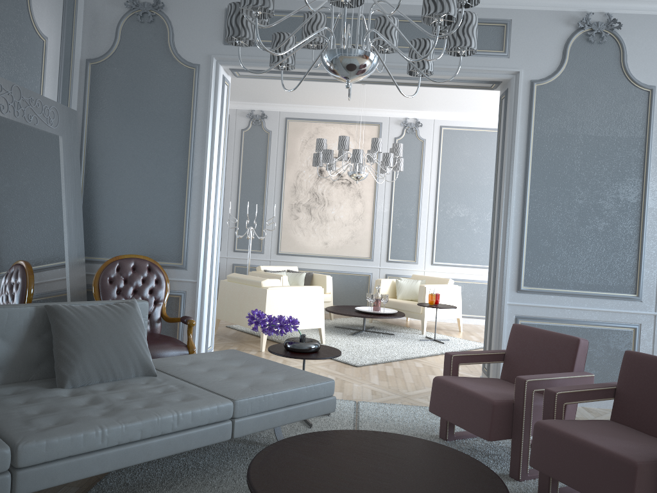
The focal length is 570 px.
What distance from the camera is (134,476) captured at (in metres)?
2.32

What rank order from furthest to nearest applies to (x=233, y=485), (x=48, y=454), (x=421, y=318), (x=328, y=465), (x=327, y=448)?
(x=421, y=318) > (x=233, y=485) > (x=327, y=448) > (x=328, y=465) > (x=48, y=454)

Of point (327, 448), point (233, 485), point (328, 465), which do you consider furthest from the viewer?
point (233, 485)

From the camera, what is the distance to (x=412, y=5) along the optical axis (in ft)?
12.8

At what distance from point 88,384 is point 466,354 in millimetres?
1841

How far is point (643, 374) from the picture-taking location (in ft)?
7.83

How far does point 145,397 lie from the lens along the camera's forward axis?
7.24 ft

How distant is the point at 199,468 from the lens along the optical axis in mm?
2438

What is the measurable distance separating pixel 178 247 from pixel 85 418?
7.11ft

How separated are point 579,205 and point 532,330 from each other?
1256 mm

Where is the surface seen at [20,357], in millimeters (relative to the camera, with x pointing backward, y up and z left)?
(-2316, -491, 1252)

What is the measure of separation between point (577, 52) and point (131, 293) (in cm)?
338

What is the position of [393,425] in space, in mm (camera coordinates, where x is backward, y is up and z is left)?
(-3172, -1052, -363)

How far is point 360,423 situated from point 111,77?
2.90 metres

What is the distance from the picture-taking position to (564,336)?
282 cm

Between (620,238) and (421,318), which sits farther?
(421,318)

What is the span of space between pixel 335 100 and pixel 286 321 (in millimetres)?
4589

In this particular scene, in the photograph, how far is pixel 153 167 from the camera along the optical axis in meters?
4.01

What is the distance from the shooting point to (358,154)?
571 cm

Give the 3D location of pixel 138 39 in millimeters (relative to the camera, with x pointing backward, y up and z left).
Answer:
(-4024, 1393, 1341)

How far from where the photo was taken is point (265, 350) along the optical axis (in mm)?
4980

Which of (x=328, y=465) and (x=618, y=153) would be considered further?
(x=618, y=153)
